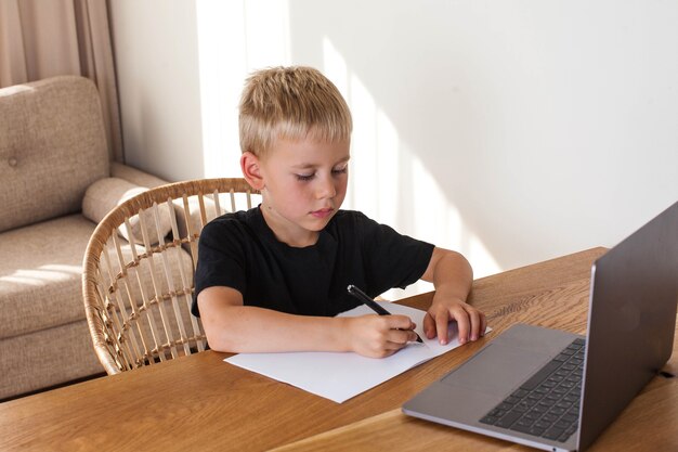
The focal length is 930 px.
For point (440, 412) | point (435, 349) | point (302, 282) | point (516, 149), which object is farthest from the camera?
point (516, 149)

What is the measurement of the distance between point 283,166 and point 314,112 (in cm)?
10

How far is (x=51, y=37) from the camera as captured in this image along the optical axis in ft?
11.4

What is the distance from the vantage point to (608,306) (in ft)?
2.93

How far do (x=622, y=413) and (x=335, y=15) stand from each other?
1.49 m

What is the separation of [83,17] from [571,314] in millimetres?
2695

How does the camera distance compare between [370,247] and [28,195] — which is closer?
[370,247]

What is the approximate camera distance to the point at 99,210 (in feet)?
10.1

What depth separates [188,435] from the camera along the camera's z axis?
1.03m

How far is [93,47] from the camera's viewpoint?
354 centimetres

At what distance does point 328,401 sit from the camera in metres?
1.10

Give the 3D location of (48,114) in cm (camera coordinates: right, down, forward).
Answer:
(-98, -38, 313)

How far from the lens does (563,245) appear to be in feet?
5.72

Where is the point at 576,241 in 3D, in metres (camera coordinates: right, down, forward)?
(0.44, 0.03, 1.71)

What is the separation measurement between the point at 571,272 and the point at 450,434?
1.97 feet

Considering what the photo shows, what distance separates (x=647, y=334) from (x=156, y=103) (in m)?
2.62

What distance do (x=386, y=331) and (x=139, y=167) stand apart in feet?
8.53

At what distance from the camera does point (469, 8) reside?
6.05 feet

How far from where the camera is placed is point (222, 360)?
1243 millimetres

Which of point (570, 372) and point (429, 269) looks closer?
point (570, 372)

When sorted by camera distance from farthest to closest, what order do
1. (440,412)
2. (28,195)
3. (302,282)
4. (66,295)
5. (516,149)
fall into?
(28,195), (66,295), (516,149), (302,282), (440,412)

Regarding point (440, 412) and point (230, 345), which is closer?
point (440, 412)

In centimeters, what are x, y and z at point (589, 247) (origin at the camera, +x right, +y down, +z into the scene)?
(46, 4, 169)
